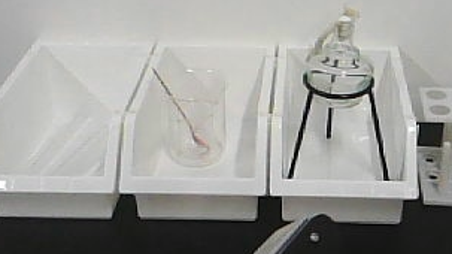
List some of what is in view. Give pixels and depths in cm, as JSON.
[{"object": "red stirring rod", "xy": [202, 142], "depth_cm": 92.2}, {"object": "black wire tripod stand", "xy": [369, 93], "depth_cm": 95.9}, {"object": "small glass beaker in bin", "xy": [199, 97], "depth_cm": 96.4}]
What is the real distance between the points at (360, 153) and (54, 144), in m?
0.390
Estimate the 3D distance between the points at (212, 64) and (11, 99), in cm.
24.7
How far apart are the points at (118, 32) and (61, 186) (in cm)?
24.1
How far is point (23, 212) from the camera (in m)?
0.811
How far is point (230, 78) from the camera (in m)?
0.958
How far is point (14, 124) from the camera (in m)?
0.850
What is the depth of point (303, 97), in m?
0.968
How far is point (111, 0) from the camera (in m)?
0.930
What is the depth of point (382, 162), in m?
0.897
